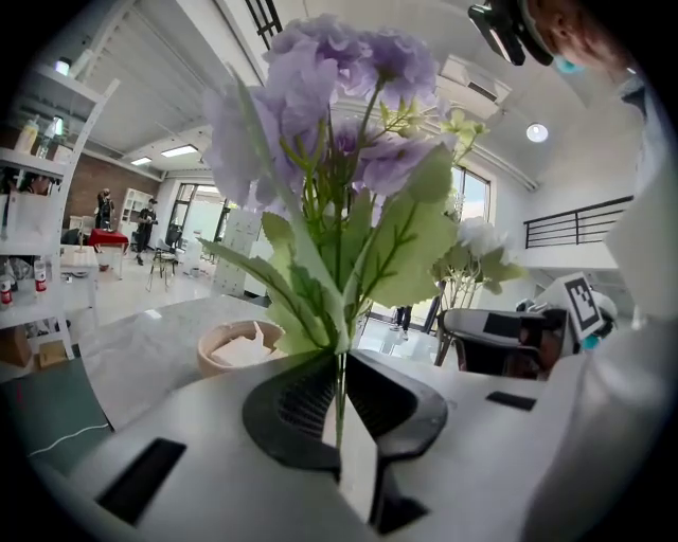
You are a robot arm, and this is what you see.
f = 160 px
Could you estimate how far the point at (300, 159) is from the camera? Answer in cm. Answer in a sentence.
Relative to the camera, the point at (300, 159) sits at a depth of 9.0 centimetres.

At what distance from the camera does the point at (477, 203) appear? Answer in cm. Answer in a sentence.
The camera is separated from the point at (477, 203) by 328.6 centimetres.

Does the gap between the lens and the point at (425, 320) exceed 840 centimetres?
no

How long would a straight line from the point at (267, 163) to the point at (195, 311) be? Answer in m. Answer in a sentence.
The direct distance between the point at (267, 163) and the point at (195, 311) works out to 0.629 metres.

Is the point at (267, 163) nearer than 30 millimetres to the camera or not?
no

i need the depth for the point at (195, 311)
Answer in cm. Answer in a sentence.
Measured from the camera, the point at (195, 311) is 45.1 centimetres away.

